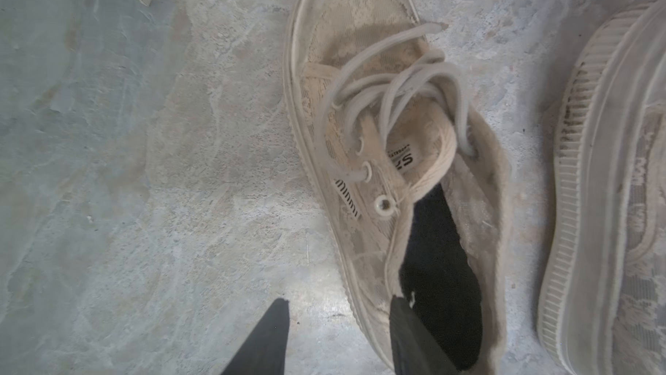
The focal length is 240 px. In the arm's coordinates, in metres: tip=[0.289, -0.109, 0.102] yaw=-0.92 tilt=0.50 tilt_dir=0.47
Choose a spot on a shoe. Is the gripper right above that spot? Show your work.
Shoe: at (619, 306)
Going straight down, the gripper lands at: (328, 241)
Offset right in the picture ~ 0.195 m
Offset up in the picture ~ -0.036 m
Picture right, in the arm's axes = (cos(yaw), sin(yaw)) = (cos(-0.92), sin(-0.92)) = (0.606, -0.796)
Picture up, in the arm's axes = (-sin(yaw), cos(yaw)) = (0.796, 0.606)
Move = offset right * picture right + offset up * picture up = 0.195 * (0.606, -0.796) + (-0.036) * (0.796, 0.606) = (0.090, -0.177) m
Target = tip + move = (0.289, -0.109) + (0.090, -0.177) = (0.379, -0.286) m
Distance to move = sqrt(0.090**2 + (-0.177)**2) = 0.199 m
Lined up (within 0.02 m)? 0.199 >= 0.02, so no
